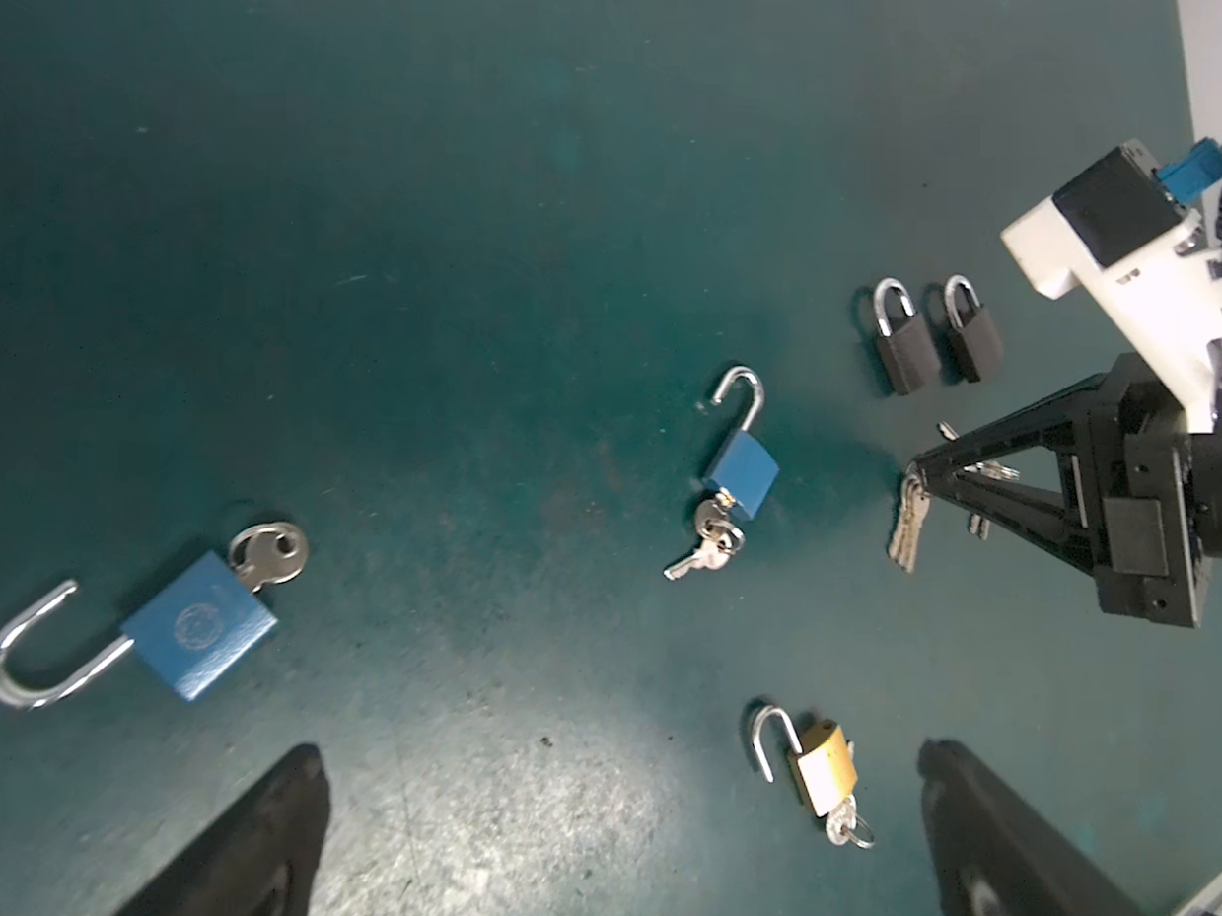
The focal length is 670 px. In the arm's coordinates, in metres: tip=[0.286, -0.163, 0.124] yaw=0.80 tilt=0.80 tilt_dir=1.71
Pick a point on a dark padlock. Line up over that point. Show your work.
Dark padlock: at (905, 344)
Spot straight below the gripper: (399, 648)
Gap right in the picture ≈ 0.226 m
Gap up in the picture ≈ 0.108 m
Picture right, in the arm's axes = (cos(yaw), sin(yaw)) = (cos(0.80), sin(0.80)) = (0.697, 0.717)
Picture up, in the arm's axes = (-sin(yaw), cos(yaw)) = (-0.717, 0.697)
Move = gap right × picture right + gap up × picture up = 0.226 × (0.697, 0.717) + 0.108 × (-0.717, 0.697) = (0.080, 0.237) m
Goal = tip + move = (0.286, -0.163) + (0.080, 0.237) = (0.366, 0.074) m
Distance to move = √(0.080² + 0.237²) = 0.250 m
Lined up before the move (within 0.02 m)? 0.250 ≥ 0.02, so no
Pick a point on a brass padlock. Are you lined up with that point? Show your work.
Brass padlock: at (821, 750)
Spot straight below the gripper: (399, 648)
Gap right in the picture ≈ 0.163 m
Gap up in the picture ≈ -0.053 m
Picture right, in the arm's axes = (cos(yaw), sin(yaw)) = (cos(0.80), sin(0.80)) = (0.697, 0.717)
Picture up, in the arm's axes = (-sin(yaw), cos(yaw)) = (-0.717, 0.697)
Move = gap right × picture right + gap up × picture up = 0.163 × (0.697, 0.717) + (-0.053) × (-0.717, 0.697) = (0.152, 0.080) m
Goal = tip + move = (0.286, -0.163) + (0.152, 0.080) = (0.438, -0.083) m
Distance to move = √(0.152² + 0.080²) = 0.172 m
Lined up (within 0.02 m)? 0.172 ≥ 0.02, so no
